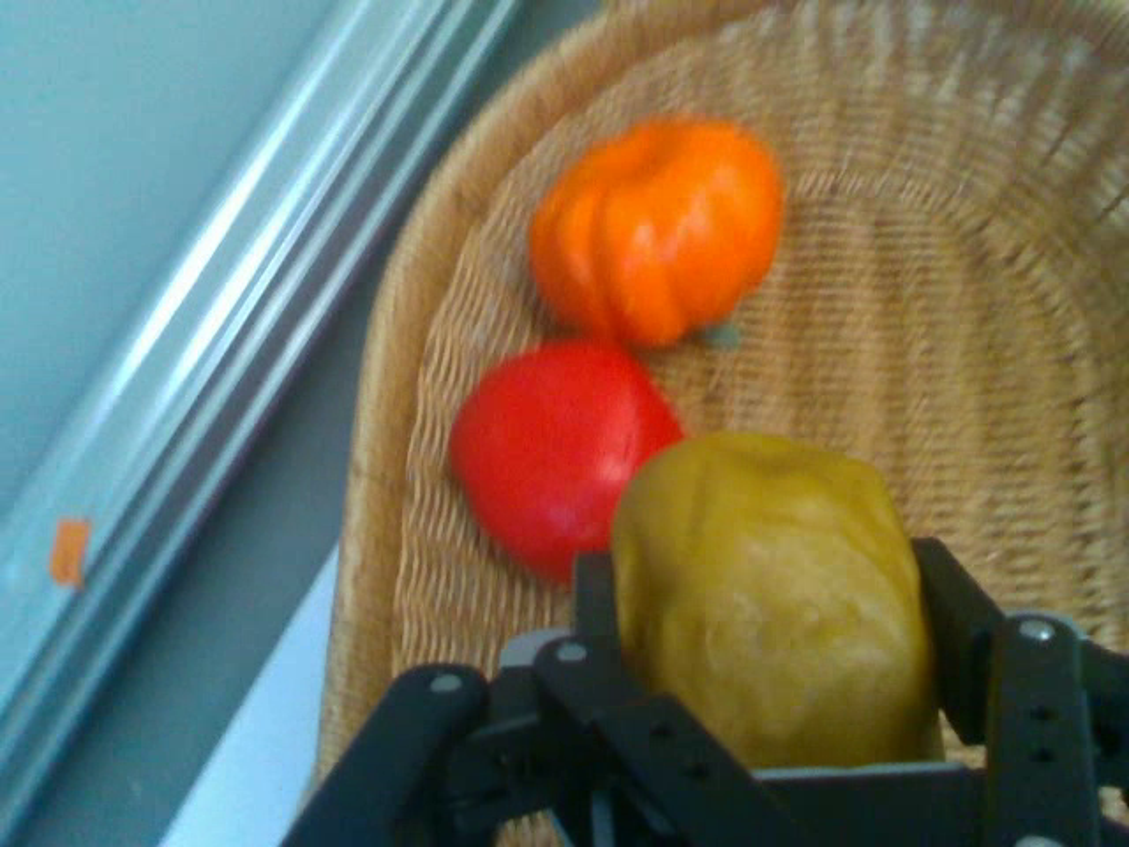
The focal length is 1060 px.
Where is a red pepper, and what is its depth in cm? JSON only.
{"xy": [551, 436], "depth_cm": 30.4}
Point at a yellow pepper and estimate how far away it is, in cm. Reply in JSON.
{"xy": [770, 609], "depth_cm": 15.0}
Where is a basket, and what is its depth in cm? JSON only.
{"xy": [935, 327], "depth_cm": 34.2}
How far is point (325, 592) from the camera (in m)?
0.39
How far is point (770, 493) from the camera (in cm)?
16.5
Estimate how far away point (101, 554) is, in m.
0.42
